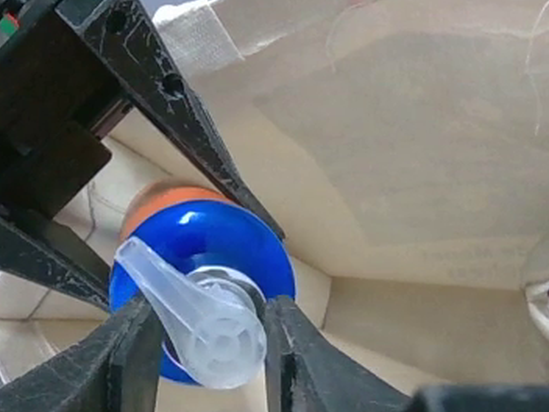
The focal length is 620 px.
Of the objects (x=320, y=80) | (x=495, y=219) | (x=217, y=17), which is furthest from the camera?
(x=495, y=219)

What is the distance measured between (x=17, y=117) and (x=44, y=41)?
0.03 m

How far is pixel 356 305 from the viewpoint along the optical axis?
46.7 centimetres

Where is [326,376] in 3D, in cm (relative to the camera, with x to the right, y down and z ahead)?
(0.8, 2.5, 8.9)

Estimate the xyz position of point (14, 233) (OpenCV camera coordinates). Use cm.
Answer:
(-8.7, 0.9, 20.1)

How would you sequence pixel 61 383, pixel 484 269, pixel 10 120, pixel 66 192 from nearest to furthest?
pixel 61 383
pixel 10 120
pixel 66 192
pixel 484 269

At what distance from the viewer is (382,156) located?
0.36 meters

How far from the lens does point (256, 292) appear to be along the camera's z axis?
0.531 feet

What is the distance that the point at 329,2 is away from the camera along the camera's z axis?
26.5 centimetres

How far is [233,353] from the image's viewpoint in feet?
0.46

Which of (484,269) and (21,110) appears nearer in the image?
(21,110)

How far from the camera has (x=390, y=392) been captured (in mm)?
85

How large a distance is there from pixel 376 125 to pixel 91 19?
0.19 m

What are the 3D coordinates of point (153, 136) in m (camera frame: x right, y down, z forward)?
(-0.065, -0.037, 0.327)

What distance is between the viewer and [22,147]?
212 mm

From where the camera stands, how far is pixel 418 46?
275mm

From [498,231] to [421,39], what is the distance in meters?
0.16

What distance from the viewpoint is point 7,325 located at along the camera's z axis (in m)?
0.30

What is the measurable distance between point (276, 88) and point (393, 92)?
0.191ft

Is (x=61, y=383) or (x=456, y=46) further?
(x=456, y=46)

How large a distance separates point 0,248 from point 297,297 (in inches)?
10.34

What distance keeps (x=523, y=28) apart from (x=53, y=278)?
0.642 feet

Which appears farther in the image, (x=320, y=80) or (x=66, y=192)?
(x=320, y=80)
